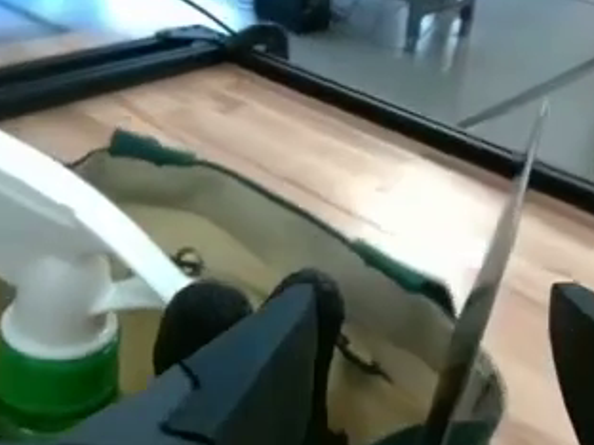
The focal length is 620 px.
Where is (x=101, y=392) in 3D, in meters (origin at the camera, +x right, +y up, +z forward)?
(-0.051, -0.045, 0.174)

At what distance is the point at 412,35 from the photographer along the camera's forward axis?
11.402ft

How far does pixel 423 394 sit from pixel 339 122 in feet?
1.46

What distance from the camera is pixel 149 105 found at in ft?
1.97

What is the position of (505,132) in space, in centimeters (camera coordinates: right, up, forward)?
(93.1, 40.4, 265.6)

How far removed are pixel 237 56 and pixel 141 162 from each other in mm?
528

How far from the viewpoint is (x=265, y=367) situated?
0.246 ft

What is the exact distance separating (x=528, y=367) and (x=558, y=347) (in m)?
0.25

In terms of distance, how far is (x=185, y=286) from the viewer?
15.4 centimetres

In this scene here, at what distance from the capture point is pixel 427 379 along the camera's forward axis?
0.16m

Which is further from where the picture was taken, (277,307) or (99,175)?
(99,175)

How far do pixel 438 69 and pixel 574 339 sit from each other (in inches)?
133.24

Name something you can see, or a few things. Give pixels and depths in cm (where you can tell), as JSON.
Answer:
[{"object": "green spray bottle", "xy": [12, 234], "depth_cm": 15.4}, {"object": "silver trowel blade", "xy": [490, 284]}]

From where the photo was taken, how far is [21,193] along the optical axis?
150 millimetres

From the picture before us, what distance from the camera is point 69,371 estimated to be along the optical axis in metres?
0.17

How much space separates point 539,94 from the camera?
10.139 feet

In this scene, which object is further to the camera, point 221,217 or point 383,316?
point 221,217

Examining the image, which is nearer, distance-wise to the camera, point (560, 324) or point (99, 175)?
point (560, 324)
